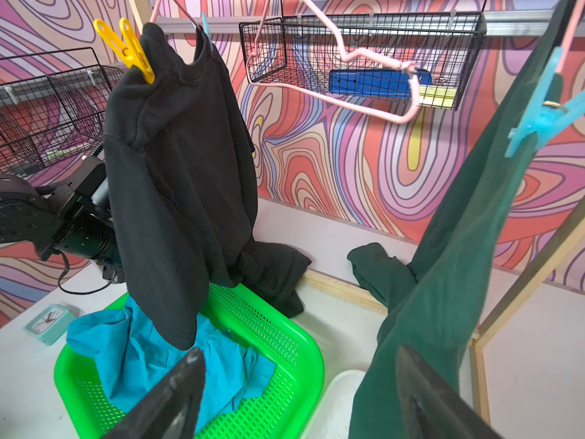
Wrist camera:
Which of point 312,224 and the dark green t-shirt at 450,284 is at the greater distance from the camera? My answer is point 312,224.
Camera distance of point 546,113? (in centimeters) The depth is 12.0 centimeters.
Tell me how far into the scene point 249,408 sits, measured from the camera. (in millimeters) The depth is 403 millimeters.
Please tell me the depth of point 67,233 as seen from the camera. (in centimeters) Somewhere near 33.2 centimeters.
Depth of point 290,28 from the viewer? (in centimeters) Depth: 52.0 centimeters.
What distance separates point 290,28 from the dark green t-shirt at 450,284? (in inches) Approximately 22.4 inches.
